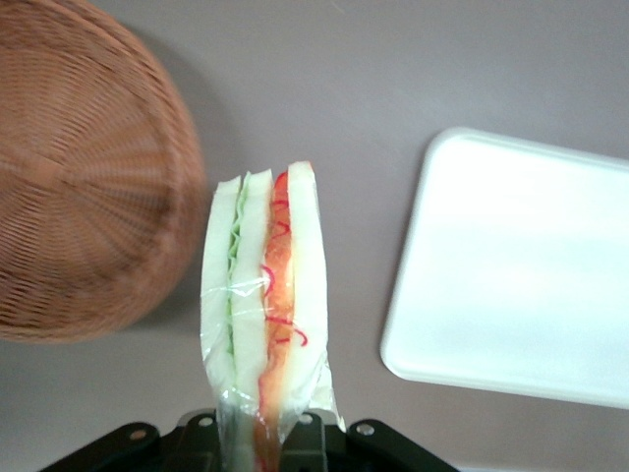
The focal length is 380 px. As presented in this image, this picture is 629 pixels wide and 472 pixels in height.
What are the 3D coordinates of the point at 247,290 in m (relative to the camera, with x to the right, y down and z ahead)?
(-0.025, 0.018, 0.138)

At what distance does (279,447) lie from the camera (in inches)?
4.46

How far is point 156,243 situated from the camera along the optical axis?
0.35 metres

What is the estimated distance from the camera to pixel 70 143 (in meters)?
0.34

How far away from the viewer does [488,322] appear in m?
0.41

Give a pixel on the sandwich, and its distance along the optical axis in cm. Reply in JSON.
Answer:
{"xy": [262, 315], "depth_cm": 13.2}

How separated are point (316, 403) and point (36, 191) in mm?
351

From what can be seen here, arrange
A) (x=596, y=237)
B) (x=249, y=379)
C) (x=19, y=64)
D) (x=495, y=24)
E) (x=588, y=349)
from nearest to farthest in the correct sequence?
1. (x=249, y=379)
2. (x=19, y=64)
3. (x=495, y=24)
4. (x=596, y=237)
5. (x=588, y=349)

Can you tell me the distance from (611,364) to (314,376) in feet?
1.53

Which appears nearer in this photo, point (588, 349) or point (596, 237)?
point (596, 237)

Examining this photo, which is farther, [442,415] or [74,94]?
[442,415]

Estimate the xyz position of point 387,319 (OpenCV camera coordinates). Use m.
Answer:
(0.076, 0.084, 0.409)

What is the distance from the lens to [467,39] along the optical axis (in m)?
0.36

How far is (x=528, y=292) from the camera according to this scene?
0.41 meters

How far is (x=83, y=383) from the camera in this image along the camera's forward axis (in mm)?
406

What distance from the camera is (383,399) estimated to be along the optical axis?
429 mm

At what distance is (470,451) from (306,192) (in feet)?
1.43

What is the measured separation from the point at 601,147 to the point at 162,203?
43.7 cm
